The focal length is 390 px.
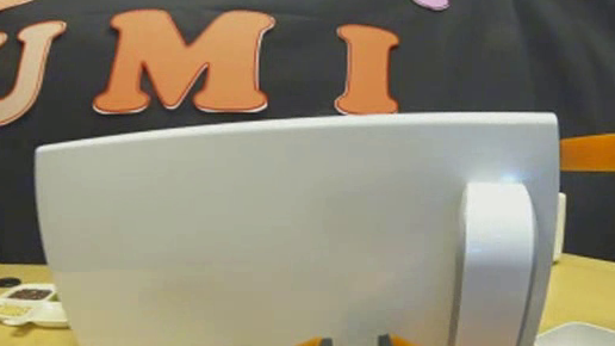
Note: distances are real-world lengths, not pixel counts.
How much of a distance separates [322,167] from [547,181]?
0.286ft

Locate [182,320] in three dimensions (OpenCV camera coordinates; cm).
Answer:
(-7.3, 9.3, 19.4)

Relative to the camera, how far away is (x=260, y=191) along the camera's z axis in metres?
0.161

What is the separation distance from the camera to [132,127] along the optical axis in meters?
0.736

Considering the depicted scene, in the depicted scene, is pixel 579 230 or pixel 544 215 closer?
pixel 544 215

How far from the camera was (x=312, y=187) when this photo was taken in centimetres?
15.1

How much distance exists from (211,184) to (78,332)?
22.9 centimetres

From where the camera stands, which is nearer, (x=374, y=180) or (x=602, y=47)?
(x=374, y=180)

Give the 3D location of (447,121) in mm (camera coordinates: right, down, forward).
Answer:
(50, -22, 131)

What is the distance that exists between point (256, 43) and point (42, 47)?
1.679ft

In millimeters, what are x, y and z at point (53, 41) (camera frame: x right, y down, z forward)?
(-594, -350, 686)

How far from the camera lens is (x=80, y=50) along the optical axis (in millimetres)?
708

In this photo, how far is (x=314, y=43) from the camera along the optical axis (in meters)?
0.800

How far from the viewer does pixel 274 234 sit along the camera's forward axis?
16.1cm

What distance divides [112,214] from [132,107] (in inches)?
24.43

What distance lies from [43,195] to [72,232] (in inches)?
1.77

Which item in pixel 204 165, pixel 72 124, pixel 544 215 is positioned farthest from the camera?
pixel 72 124

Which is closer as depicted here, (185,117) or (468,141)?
(468,141)

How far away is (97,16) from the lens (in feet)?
2.358

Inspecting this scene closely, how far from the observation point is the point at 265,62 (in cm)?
78.4

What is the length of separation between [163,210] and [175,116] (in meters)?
0.626

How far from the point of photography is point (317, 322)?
0.158 metres

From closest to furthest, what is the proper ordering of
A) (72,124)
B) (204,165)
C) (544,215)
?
(544,215), (204,165), (72,124)
